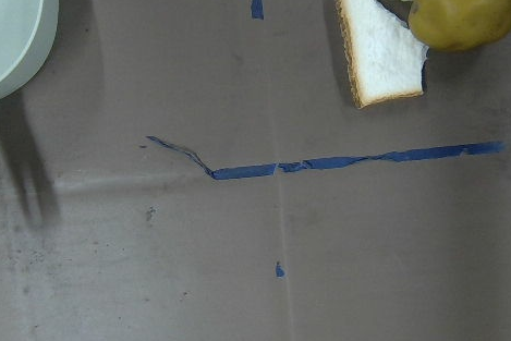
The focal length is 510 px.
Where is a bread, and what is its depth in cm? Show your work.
Position in the image: (387, 57)
Opposite edges: (344, 45), (411, 33)
Apparent size = sqrt((411 - 344)^2 + (45 - 33)^2) = 68 px
Real size ≈ 5.8 cm
Depth = focal length * real size / apparent size = 510 * 5.8 / 68 = 43.5 cm
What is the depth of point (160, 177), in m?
0.470
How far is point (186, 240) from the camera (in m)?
0.477
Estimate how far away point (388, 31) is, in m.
0.439
